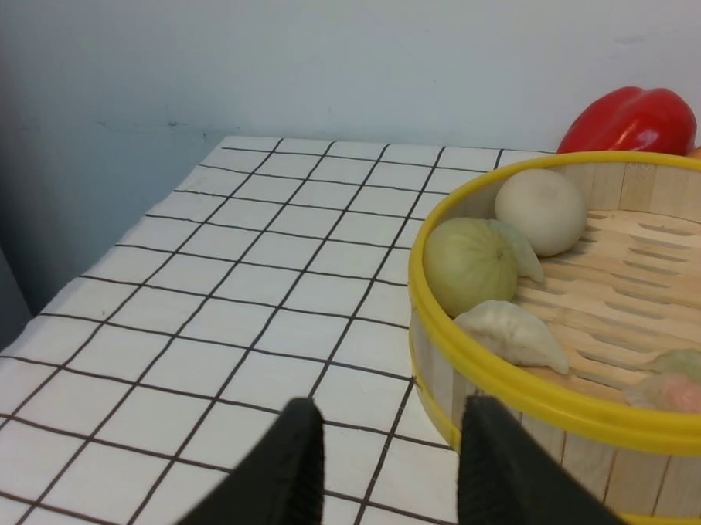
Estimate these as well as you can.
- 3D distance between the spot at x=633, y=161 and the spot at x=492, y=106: 18.0cm
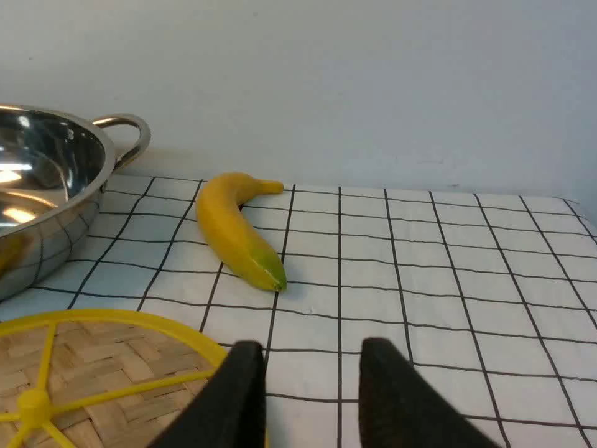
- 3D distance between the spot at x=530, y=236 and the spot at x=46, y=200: 45.8cm
